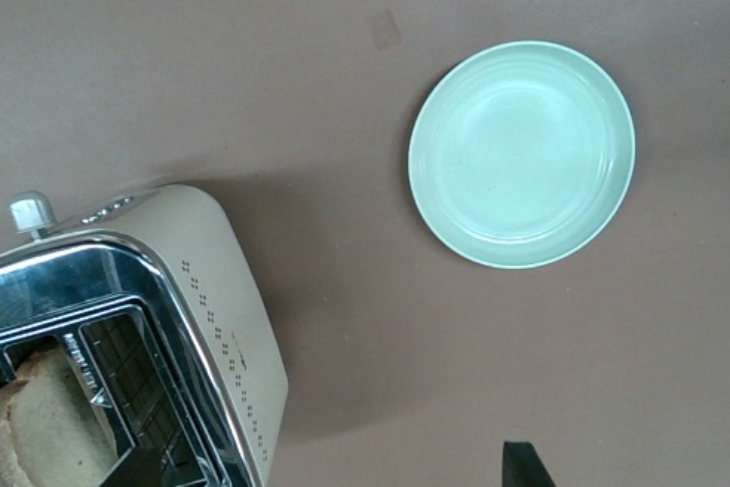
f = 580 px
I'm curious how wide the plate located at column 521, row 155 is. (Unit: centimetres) Maybe 20.0 cm.
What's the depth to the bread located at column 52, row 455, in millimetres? Roughly 360 mm.
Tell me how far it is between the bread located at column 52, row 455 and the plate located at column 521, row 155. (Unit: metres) About 0.427 m, straight-line.
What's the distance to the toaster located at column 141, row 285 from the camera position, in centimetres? Depth: 35.5 cm.
